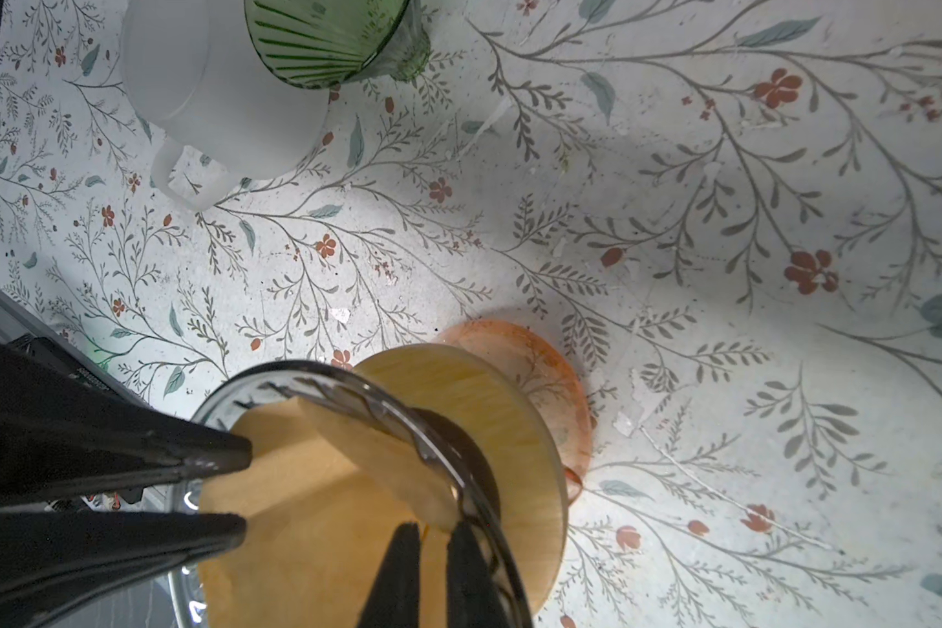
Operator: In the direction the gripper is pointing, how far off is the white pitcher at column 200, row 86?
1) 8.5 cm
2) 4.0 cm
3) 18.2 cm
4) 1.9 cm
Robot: 3
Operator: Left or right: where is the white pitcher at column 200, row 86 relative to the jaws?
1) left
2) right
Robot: 1
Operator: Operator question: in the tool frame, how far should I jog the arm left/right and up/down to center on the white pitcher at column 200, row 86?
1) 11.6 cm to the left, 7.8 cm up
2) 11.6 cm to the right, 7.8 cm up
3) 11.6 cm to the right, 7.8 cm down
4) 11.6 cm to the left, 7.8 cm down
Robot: 1
